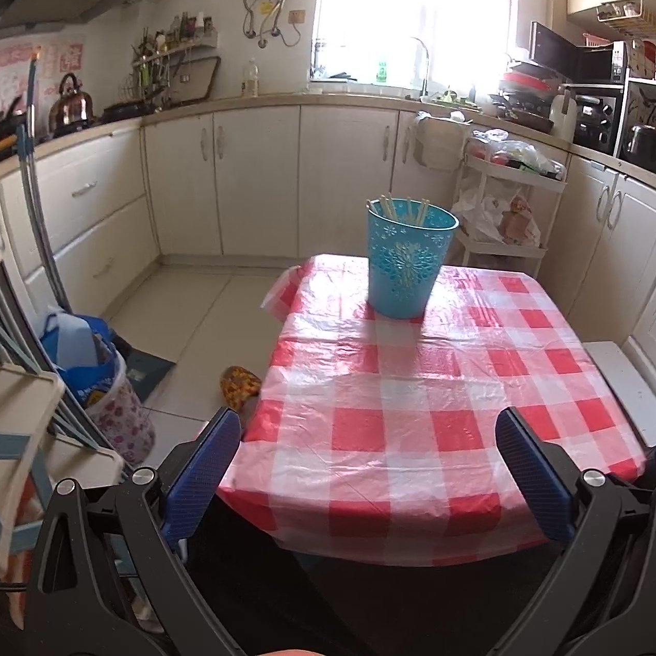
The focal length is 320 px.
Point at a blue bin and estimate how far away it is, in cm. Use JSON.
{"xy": [410, 262], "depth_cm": 43.0}
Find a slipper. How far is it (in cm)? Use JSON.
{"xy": [238, 386], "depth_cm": 79.4}
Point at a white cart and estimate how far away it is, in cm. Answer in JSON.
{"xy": [505, 208], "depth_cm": 96.1}
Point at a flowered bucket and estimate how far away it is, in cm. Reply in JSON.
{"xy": [116, 414], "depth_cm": 52.0}
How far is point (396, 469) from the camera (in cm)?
28.8
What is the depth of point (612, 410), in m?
0.351
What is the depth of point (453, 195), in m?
1.175
